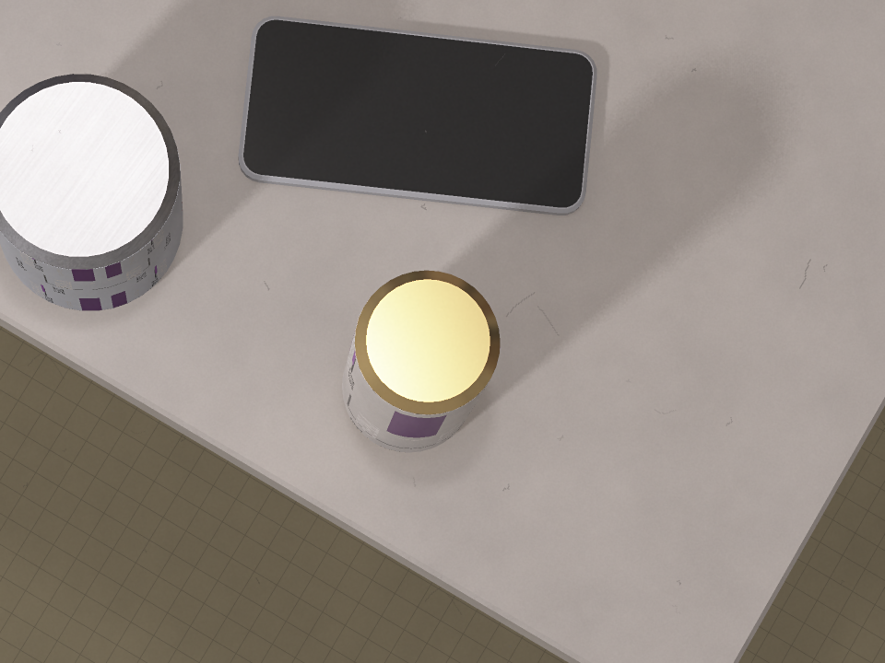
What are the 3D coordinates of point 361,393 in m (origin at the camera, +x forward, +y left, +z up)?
(1.247, 0.030, -0.023)

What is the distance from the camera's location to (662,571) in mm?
1339

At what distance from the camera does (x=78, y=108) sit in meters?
1.239

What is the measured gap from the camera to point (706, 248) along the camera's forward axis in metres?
1.359

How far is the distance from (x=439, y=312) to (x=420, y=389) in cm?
2.9

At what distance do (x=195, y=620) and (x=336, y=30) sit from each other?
682 millimetres

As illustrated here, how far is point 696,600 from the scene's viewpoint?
1.338m

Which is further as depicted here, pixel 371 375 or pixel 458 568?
pixel 458 568

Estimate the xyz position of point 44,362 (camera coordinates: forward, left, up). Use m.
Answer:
(1.979, 0.235, -0.018)

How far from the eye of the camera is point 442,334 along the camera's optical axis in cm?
121.1

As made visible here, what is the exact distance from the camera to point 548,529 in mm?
1338

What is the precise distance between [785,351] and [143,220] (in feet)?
0.924

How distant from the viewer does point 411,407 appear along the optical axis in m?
1.209

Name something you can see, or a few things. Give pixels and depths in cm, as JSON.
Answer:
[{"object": "phone", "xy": [418, 116], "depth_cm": 135.1}]

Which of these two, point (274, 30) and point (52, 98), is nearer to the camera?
point (52, 98)

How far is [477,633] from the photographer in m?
1.972

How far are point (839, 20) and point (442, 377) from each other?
27.6cm

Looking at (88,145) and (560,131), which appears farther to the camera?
(560,131)
